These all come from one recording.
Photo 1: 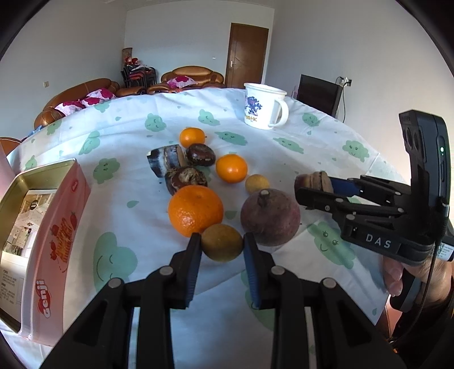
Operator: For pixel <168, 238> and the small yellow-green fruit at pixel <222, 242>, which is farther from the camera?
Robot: pixel <168, 238>
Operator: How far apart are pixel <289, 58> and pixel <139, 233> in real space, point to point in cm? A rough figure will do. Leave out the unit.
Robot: 329
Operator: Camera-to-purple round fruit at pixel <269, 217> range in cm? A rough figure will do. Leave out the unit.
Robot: 12
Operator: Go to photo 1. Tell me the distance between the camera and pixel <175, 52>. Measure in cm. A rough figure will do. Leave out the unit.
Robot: 290
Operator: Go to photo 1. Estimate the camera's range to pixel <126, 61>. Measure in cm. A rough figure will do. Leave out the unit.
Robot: 262
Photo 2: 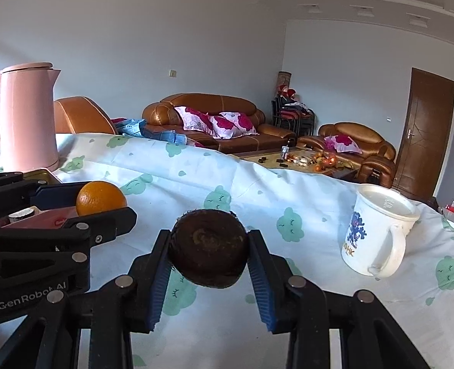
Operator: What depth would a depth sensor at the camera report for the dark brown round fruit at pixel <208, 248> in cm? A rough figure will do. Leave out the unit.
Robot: 10
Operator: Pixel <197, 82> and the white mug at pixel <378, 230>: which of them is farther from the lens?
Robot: pixel <197, 82>
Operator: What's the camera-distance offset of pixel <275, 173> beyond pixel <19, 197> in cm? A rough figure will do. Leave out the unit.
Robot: 29
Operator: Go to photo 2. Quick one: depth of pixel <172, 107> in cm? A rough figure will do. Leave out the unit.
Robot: 258
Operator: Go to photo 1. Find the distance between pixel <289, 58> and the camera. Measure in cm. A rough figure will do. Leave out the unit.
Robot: 211
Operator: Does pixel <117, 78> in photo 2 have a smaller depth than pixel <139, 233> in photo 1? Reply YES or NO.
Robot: NO
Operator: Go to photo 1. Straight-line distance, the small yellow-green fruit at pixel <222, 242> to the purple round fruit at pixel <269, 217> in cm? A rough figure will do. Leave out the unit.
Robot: 4
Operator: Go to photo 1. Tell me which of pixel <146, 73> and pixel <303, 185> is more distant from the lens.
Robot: pixel <146, 73>
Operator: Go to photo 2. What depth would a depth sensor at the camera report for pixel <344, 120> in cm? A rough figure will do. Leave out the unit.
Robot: 371
